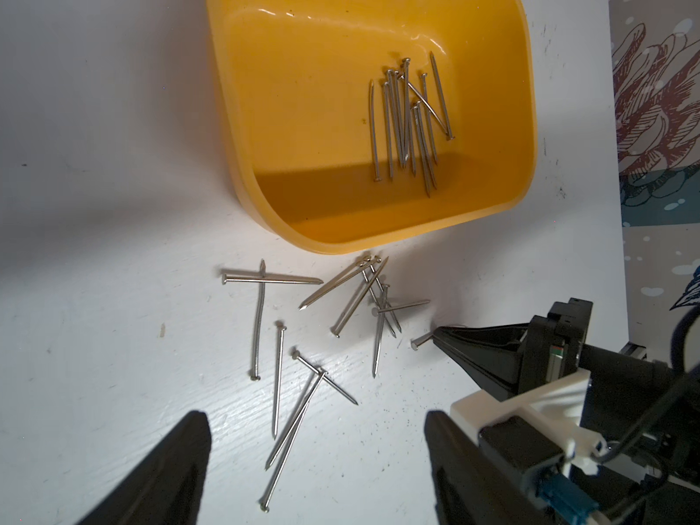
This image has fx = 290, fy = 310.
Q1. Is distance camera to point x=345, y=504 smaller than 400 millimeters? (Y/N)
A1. Y

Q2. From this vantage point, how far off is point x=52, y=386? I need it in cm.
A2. 13.6 centimeters

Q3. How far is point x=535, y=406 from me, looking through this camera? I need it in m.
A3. 0.174 meters

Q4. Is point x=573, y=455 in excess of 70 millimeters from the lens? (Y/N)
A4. Y

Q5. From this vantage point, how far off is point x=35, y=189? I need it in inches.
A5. 5.1 inches

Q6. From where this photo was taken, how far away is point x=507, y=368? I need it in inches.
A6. 8.9 inches

